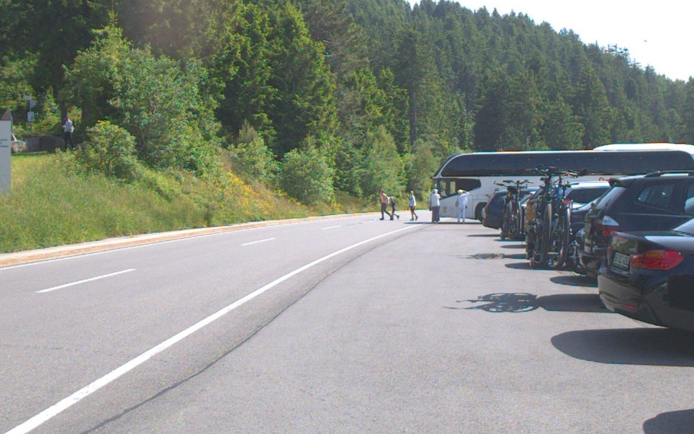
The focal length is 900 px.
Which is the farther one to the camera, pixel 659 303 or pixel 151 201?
pixel 151 201

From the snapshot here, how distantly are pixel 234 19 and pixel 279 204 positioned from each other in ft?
47.6

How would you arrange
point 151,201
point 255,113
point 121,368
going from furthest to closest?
point 255,113 → point 151,201 → point 121,368

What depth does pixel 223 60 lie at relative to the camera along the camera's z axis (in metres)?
63.2

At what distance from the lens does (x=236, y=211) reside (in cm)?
4667

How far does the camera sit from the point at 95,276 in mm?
16310

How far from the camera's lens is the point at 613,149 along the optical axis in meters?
43.3

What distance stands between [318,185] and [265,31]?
18.1 meters

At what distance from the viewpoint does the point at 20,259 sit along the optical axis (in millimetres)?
20768

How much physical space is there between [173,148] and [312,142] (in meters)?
25.4

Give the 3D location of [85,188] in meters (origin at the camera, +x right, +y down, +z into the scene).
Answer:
(-10.28, -1.06, 34.95)

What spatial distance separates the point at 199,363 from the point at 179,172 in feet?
127

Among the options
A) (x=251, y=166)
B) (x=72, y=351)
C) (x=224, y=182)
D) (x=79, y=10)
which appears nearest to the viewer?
(x=72, y=351)

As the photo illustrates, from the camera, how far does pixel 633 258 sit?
8.58 meters

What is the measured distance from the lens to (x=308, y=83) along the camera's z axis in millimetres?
73088

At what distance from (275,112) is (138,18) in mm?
21349

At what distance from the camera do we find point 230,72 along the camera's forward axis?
63253 millimetres

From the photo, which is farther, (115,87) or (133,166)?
(115,87)

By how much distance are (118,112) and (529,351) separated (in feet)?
126

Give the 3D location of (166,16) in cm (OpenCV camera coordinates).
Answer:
(-1066, -1125, 5218)

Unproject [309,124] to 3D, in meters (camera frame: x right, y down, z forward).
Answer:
(-3.04, -7.00, 70.66)

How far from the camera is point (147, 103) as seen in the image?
141ft

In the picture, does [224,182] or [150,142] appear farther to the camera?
[224,182]
